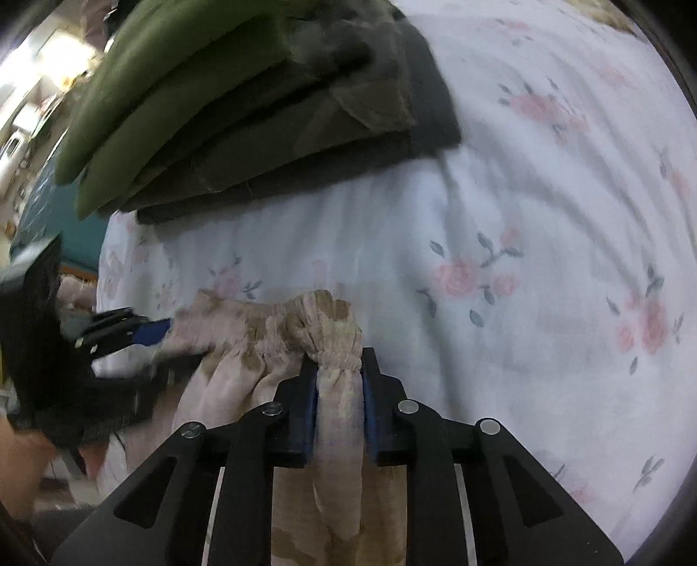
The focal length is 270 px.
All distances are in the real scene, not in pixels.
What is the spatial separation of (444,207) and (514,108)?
3.09 inches

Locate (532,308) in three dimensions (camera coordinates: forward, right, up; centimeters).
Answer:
(9.1, 8.2, -0.8)

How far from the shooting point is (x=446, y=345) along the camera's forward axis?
0.108 metres

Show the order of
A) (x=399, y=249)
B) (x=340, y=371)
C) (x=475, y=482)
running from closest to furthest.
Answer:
(x=475, y=482) < (x=340, y=371) < (x=399, y=249)

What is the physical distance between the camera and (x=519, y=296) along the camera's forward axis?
0.095 m

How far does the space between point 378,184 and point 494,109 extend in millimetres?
82

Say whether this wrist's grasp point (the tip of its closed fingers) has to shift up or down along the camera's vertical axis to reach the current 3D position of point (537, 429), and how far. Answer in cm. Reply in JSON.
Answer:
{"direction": "down", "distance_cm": 2.4}

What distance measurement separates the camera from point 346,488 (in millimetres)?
76

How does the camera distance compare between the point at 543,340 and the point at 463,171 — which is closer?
the point at 543,340

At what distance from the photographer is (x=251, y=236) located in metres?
0.170

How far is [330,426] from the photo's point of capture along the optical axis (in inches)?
3.26

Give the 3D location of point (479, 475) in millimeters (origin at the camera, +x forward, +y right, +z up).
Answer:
(52, 38, -51)

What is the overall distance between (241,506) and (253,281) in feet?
0.456

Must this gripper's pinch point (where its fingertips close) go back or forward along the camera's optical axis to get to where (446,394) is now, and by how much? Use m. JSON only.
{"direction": "back", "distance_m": 0.026}

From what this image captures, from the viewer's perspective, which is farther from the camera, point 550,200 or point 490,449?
point 550,200

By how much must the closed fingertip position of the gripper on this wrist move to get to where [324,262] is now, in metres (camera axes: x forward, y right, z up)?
(0.014, -0.009, 0.051)

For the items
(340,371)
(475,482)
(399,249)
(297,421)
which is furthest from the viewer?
(399,249)

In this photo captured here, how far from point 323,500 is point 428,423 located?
0.049 meters

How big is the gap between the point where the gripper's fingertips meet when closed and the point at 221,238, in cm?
12.7

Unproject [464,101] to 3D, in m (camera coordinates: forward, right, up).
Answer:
(0.111, 0.070, 0.105)

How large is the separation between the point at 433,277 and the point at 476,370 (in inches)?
1.79

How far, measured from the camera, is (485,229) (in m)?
0.105

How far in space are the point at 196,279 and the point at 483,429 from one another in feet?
0.682

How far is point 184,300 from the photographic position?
0.641 ft

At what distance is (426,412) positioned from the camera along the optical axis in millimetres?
73

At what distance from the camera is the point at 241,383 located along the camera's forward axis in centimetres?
11.7

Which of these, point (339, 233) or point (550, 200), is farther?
point (339, 233)
